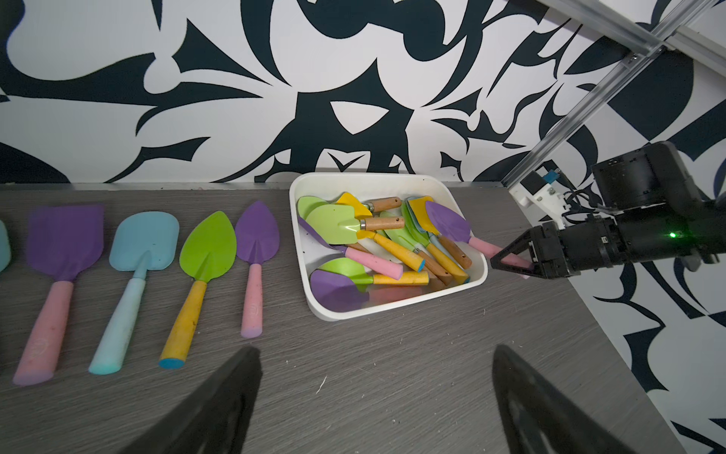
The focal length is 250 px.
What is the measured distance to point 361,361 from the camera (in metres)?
0.387

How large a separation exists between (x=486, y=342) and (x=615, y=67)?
67.2 centimetres

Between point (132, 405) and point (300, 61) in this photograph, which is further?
point (300, 61)

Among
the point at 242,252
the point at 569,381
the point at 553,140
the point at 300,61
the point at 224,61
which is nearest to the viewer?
the point at 224,61

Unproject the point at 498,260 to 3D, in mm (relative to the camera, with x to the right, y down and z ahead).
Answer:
(195, 59, 385)

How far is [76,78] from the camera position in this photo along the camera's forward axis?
310 millimetres

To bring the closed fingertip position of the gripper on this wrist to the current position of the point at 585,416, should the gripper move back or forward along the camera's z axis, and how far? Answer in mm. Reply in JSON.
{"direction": "back", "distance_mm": 32}

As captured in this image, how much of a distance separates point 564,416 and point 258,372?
3.89 inches

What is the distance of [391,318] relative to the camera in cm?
44.2

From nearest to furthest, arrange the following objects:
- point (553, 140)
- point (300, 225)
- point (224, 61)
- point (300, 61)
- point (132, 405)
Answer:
point (132, 405)
point (224, 61)
point (300, 61)
point (300, 225)
point (553, 140)

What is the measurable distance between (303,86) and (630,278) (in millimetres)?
844

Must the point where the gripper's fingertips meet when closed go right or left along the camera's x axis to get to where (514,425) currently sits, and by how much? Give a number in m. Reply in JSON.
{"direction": "right", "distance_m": 0.046}

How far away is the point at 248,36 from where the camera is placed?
0.336 m

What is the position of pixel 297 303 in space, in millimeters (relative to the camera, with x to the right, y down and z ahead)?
(-115, 125, 399)

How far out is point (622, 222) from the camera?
290mm

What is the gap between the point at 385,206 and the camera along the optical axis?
536 millimetres

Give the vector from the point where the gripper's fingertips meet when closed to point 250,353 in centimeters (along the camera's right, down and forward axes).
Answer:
(-4.3, -0.5, -0.5)

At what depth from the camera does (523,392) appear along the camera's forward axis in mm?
76

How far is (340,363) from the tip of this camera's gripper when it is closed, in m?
0.321

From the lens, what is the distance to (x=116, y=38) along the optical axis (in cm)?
29.4

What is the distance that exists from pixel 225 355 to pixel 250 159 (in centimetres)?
31.5

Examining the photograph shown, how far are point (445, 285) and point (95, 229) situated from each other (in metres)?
0.547

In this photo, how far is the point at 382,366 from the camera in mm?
395

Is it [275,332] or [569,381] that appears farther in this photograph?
[569,381]

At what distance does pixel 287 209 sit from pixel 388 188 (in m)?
0.215

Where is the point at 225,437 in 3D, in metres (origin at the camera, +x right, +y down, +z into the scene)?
(-0.045, 0.064, 0.079)

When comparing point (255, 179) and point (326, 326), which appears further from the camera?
point (255, 179)
